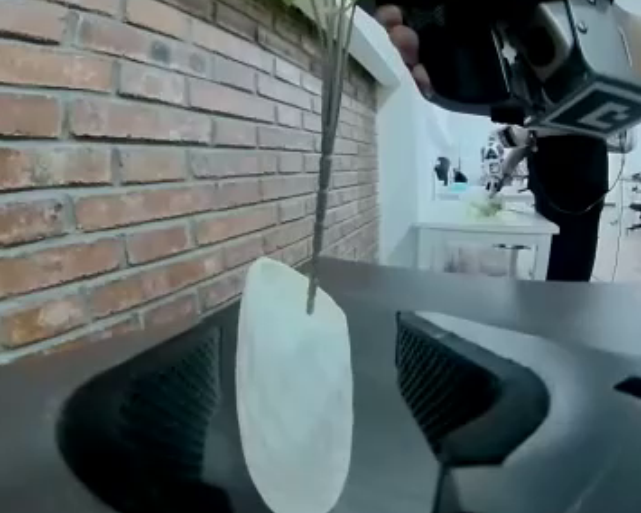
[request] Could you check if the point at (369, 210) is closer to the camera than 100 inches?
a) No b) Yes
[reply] b
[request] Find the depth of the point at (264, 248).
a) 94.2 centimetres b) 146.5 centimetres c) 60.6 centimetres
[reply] c
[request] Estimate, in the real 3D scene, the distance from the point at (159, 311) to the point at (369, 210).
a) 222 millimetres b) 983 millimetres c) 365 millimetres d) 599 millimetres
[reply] b
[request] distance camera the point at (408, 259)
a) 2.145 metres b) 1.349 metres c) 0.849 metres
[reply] b
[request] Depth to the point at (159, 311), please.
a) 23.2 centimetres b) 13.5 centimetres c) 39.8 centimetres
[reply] c
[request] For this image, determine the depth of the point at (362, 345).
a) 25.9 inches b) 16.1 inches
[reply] b
